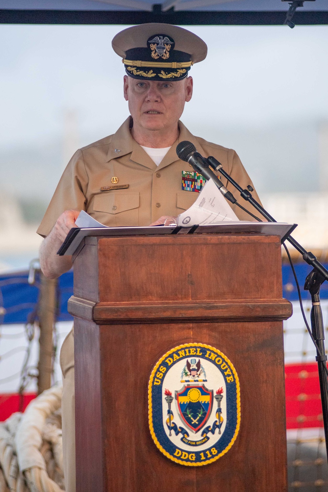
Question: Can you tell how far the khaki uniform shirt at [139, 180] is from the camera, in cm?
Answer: It's 245.2 centimeters away.

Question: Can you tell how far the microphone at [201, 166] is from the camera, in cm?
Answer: It's 196.3 centimeters away.

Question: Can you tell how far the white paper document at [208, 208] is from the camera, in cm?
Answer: It's 177.5 centimeters away.

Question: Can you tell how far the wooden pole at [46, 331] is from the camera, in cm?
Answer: It's 326.6 centimeters away.

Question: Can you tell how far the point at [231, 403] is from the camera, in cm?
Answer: It's 168.4 centimeters away.

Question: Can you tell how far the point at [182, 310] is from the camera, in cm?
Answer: It's 167.4 centimeters away.

